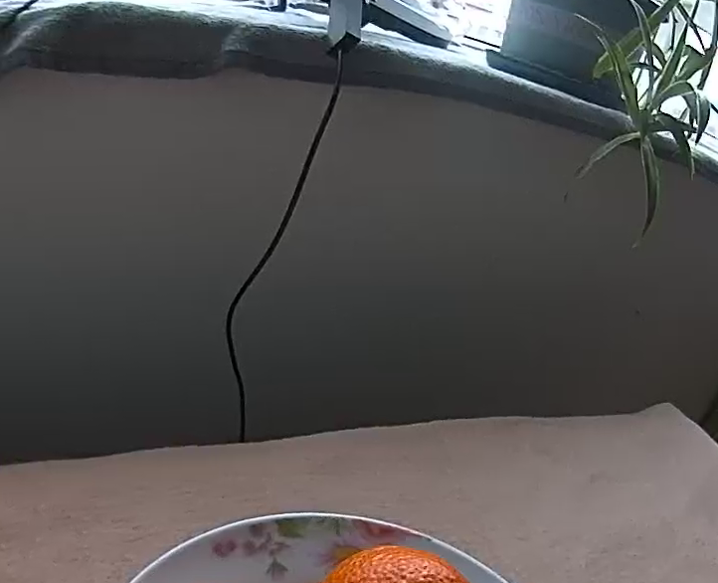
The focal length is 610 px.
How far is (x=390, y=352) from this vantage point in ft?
1.612

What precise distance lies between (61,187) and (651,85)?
36.9 cm

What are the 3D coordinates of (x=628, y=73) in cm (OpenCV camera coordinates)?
(17.0, -15.4, 36.0)

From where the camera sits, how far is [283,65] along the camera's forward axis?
0.357m

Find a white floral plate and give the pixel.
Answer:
(170, 580)

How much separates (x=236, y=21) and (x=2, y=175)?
0.533 ft

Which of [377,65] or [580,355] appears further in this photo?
[580,355]

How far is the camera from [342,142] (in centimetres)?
39.6

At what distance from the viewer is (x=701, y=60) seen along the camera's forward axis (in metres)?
0.355

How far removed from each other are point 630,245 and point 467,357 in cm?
19.3

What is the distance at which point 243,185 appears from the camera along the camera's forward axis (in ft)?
1.254

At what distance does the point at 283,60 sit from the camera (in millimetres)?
356

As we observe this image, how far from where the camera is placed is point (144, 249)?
0.374 metres

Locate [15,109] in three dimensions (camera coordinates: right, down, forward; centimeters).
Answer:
(-19.4, -11.6, 30.4)

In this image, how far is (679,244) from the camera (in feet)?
1.857

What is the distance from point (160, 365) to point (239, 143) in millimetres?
162

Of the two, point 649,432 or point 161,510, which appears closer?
point 161,510

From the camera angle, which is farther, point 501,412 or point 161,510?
point 501,412
